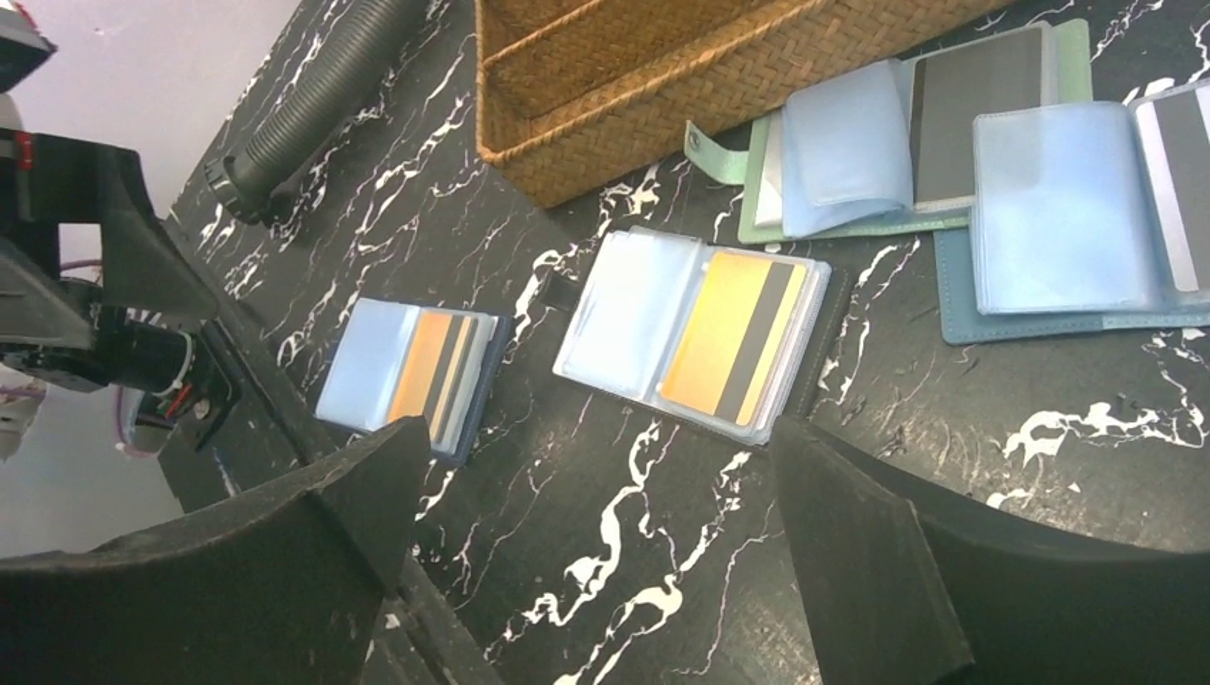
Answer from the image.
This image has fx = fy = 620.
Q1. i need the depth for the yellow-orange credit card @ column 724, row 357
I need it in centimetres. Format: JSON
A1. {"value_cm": 31.9}

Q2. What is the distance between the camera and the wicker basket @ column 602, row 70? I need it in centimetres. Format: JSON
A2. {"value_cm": 42.2}

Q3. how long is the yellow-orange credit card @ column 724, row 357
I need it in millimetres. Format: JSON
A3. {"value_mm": 87}

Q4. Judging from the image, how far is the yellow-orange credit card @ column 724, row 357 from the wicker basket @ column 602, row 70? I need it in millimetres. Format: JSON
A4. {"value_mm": 229}

